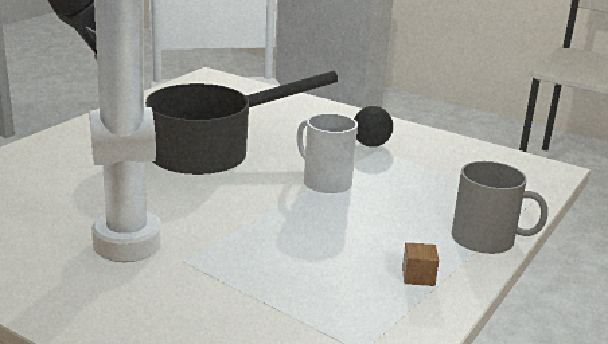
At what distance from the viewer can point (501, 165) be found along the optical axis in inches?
44.83

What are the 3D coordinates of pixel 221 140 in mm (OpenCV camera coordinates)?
(-132, -50, 1267)

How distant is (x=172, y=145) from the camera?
126.3cm

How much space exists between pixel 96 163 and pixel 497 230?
54.0cm

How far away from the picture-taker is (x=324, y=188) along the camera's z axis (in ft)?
4.072

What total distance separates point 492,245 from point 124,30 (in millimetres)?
573

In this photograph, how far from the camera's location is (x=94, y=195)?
1.198 meters

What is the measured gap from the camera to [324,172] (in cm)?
122.9

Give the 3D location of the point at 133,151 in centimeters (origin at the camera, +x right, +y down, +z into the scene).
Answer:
(-21.0, -2.6, 98.1)

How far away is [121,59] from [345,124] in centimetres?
46.4

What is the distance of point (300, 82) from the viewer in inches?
53.92

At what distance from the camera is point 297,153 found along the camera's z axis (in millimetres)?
1373

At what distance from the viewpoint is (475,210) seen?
108.8cm

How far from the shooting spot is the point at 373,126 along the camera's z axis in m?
1.369

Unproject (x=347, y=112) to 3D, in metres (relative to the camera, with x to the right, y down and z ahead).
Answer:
(0.085, -0.117, 1.561)
